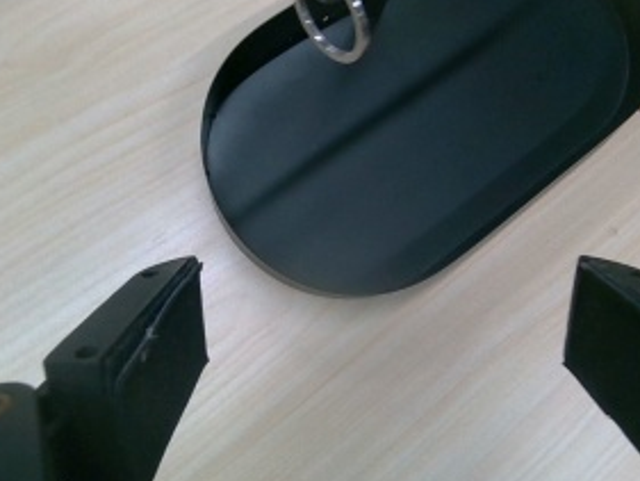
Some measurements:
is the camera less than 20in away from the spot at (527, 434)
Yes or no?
yes
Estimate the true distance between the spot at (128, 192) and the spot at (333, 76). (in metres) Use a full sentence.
The straight-line distance between the spot at (128, 192) and the spot at (333, 76) is 0.128m.
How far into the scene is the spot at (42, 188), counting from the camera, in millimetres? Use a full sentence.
From the viewpoint of this photo, the spot at (42, 188) is 248mm away.
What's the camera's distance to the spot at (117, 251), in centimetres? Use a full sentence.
In this image, the depth of the spot at (117, 251) is roughly 24.7cm.
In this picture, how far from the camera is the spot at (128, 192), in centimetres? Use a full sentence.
From where the picture was taken, the spot at (128, 192) is about 25.4cm away.
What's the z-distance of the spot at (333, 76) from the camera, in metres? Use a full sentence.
Seen from the camera, the spot at (333, 76) lies at a depth of 0.281m.
